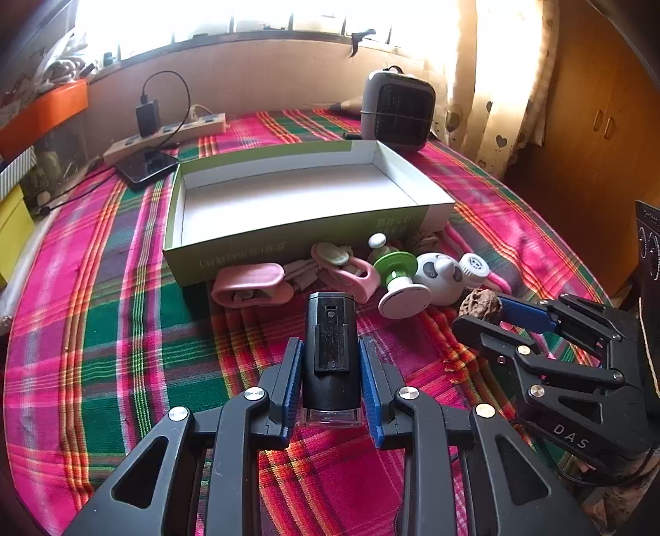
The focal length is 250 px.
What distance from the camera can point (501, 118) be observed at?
61.6 centimetres

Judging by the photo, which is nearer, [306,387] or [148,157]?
[306,387]

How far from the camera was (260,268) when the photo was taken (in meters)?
0.146

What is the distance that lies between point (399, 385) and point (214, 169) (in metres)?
0.262

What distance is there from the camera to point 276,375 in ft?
0.300

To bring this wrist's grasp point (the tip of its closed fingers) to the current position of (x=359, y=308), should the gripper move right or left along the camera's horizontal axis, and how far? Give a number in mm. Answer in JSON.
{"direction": "right", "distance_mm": 20}

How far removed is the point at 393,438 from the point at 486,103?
97.3 cm

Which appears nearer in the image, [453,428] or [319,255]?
[453,428]

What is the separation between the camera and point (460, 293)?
17.1 cm

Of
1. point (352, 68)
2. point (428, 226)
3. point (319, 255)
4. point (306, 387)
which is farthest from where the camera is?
point (352, 68)

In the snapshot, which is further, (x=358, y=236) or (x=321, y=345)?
(x=358, y=236)

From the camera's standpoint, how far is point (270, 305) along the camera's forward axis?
0.152m

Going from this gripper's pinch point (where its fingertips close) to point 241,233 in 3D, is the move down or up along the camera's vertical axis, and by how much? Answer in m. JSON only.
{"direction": "up", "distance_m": 0.063}

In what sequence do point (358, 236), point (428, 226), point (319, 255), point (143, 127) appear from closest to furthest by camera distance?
point (319, 255) < point (358, 236) < point (428, 226) < point (143, 127)

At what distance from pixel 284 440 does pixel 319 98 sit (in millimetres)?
700

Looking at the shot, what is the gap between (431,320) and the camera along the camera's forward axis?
0.163 m

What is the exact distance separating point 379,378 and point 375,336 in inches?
2.62

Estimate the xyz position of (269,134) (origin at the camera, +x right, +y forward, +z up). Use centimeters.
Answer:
(-10.3, 37.3, 24.8)

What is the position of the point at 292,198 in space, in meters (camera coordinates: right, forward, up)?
(-0.036, 0.236, 0.079)

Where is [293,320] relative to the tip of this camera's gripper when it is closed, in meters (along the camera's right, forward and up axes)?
(-0.022, 0.023, 0.010)

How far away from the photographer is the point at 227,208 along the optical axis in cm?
21.7

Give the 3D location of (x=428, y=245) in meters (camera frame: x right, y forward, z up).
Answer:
(0.076, 0.185, 0.027)

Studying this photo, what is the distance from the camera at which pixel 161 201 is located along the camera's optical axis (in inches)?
8.84

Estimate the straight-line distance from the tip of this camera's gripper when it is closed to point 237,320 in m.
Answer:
0.061

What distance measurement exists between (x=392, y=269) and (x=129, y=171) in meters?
0.376

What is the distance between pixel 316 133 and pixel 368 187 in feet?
0.683

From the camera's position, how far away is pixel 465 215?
262mm
